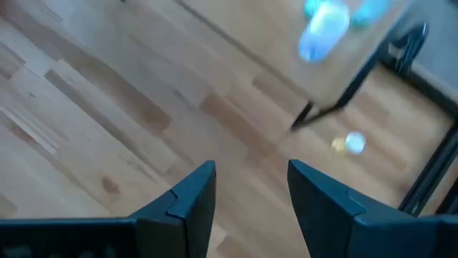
Tell me the gap between the fingertips and the bottle at pixel (326, 29). (Unit: mm) 165 millimetres
